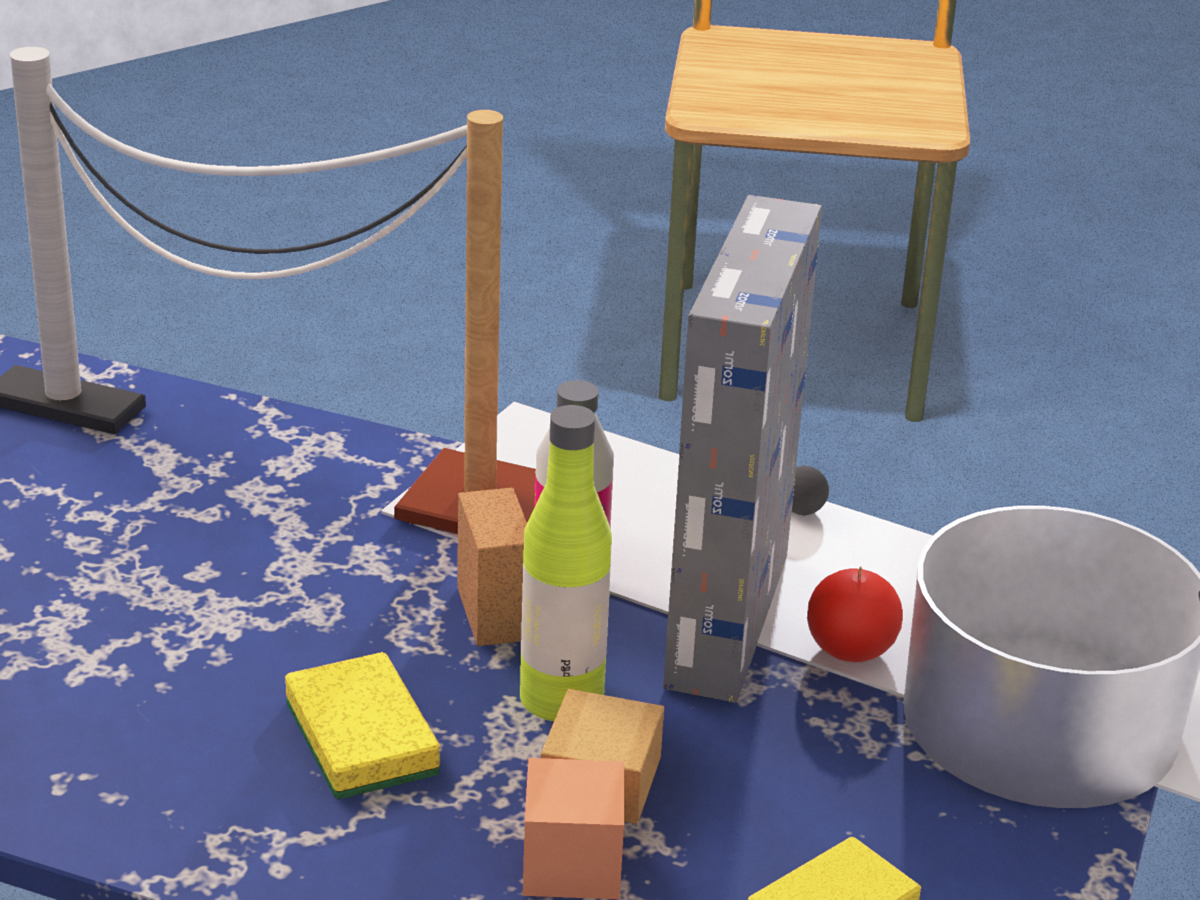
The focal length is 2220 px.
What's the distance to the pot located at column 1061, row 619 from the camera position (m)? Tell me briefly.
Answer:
The pot located at column 1061, row 619 sits about 1.64 m away.
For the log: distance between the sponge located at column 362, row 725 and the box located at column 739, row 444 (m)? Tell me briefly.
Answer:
Close to 0.32 m.
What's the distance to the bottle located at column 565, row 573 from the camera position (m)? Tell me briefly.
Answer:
Its depth is about 1.49 m.
